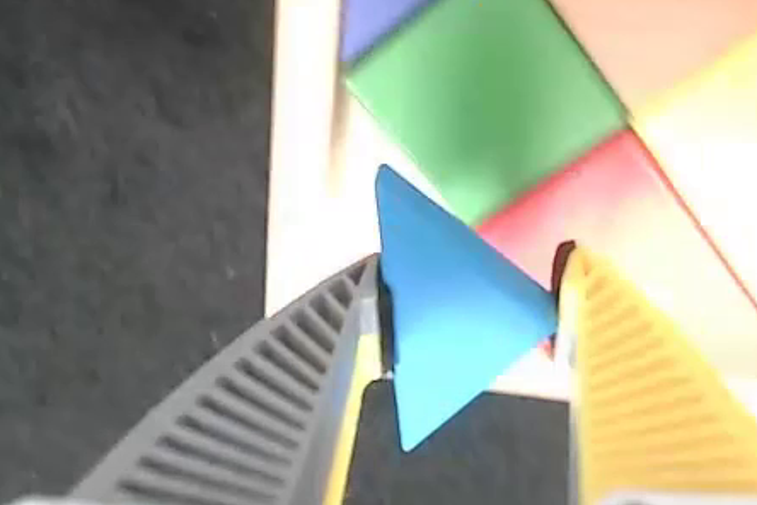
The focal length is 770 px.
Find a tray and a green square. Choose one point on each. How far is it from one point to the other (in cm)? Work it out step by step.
Tray: pixel (311, 17), depth: about 13.9 cm
Green square: pixel (481, 86), depth: about 14.2 cm
Gap in the image plane: about 3.3 cm
Depth gap = 14.2 - 13.9 = 0.3 cm
Total distance = sqrt(gap in the image plane^2 + depth gap^2) = sqrt(3.3^2 + 0.3^2) = 3.3 cm
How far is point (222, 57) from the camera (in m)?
0.144
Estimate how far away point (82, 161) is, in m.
0.155
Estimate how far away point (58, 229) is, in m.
0.162
